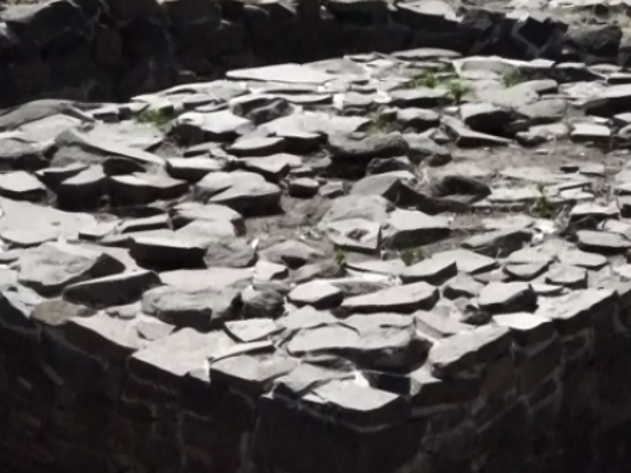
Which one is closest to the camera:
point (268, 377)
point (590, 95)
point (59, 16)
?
point (268, 377)

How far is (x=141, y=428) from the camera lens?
360 centimetres

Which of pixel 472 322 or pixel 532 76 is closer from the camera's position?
pixel 472 322

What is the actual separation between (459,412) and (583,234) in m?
1.07

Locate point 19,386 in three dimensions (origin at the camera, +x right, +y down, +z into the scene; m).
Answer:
(-0.83, 0.42, 3.92)

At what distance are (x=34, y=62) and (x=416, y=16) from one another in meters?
2.12

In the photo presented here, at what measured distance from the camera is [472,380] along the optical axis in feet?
11.1

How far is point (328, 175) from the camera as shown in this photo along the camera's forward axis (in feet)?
16.1

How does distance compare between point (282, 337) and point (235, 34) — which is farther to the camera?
point (235, 34)

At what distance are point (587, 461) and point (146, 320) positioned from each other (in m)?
1.29

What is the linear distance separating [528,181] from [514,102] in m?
0.99

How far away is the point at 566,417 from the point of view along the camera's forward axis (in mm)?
3745

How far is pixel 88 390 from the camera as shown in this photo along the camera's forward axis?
3709mm

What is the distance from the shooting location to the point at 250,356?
350 cm

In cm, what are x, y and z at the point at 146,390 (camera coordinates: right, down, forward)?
(-43, 39, 354)

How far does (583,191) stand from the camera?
464cm

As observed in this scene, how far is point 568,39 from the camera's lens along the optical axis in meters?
7.18

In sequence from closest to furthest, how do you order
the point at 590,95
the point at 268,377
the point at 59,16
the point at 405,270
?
the point at 268,377 < the point at 405,270 < the point at 590,95 < the point at 59,16

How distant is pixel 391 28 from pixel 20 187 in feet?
11.8

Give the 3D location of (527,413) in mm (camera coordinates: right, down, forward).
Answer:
(552, 461, 3612)

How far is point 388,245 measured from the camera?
13.8ft

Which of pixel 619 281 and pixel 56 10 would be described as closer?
pixel 619 281

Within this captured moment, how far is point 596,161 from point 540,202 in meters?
0.59
